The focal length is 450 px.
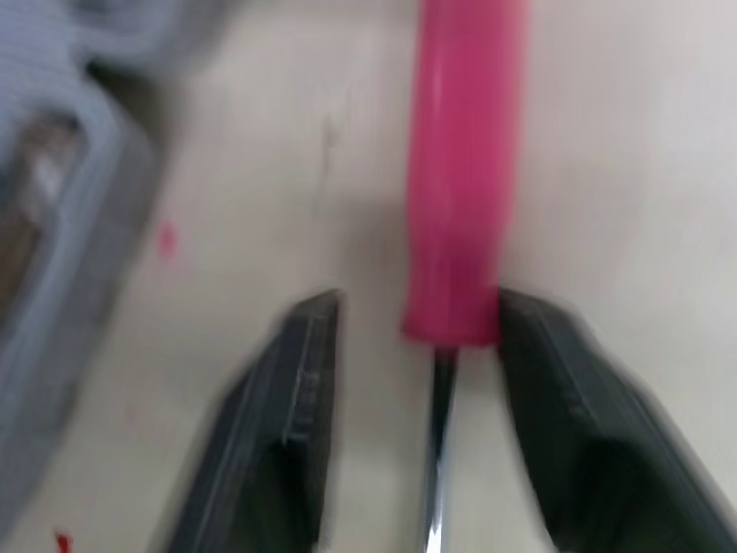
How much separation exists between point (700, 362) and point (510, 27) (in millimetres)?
82

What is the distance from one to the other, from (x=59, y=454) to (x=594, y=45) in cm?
16.2

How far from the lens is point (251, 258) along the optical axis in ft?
0.361

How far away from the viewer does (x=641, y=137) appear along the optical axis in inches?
4.01

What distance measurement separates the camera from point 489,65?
88 millimetres

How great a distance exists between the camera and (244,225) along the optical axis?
0.111 metres

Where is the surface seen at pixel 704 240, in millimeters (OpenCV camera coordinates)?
(74, -8, 99)

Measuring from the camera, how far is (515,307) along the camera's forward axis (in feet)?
0.269

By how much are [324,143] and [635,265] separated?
0.077 metres

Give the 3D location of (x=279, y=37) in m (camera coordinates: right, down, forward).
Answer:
(-0.023, -0.061, 0.115)

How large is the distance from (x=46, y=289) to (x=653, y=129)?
5.50 inches

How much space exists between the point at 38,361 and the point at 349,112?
0.091 meters

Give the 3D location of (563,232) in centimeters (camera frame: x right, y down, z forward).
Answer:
(4.4, -1.0, 10.2)

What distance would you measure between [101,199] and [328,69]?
0.203ft

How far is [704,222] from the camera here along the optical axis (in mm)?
99

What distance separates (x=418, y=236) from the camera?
9.1 cm

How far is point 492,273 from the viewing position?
0.091m

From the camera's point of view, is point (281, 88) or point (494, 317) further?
point (281, 88)

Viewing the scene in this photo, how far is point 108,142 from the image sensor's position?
0.327 ft

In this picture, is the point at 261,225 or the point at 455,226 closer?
the point at 455,226
